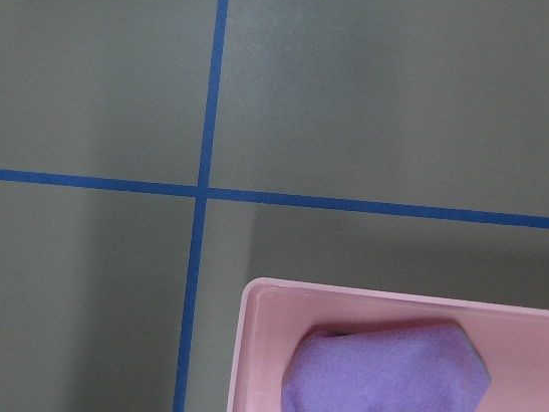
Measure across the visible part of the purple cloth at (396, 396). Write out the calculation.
Real span ≈ 16.3 cm
Endpoints: (282, 396), (482, 396)
Apparent span = 482 − 282 = 200 px
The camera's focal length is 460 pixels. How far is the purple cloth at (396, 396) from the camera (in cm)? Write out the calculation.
Depth = focal length × real span / apparent span = 460 × 16.3 / 200 = 37.5 cm
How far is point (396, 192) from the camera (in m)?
0.418
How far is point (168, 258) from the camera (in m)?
0.421
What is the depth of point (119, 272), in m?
0.421
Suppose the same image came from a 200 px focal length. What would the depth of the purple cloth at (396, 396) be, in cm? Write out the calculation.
Depth = focal length × real span / apparent span = 200 × 16.3 / 200 = 16.3 cm
